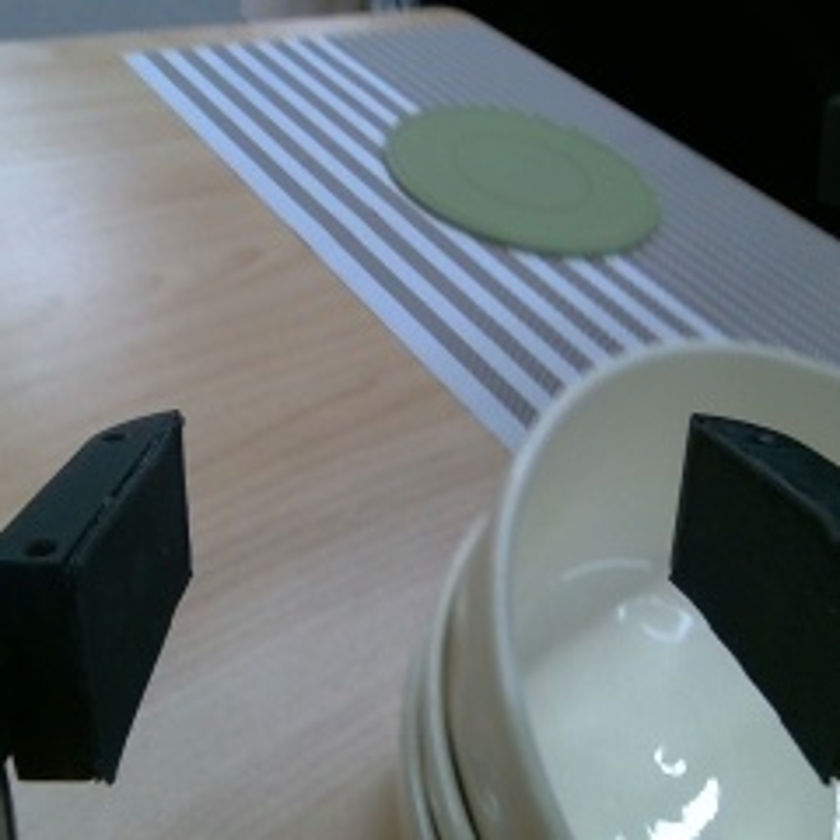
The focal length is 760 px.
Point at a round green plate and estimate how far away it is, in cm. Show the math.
Location: (512, 176)
Endpoints: (389, 136), (651, 224)
Size in the image = √((651 − 389)² + (224 − 136)²) = 276 px
Physical size ≈ 15.7 cm
Depth = focal length × physical size / size in the image = 760 × 15.7 / 276 = 43.2 cm
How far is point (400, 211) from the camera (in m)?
0.394
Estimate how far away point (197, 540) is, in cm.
23.9
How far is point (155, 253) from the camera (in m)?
0.336
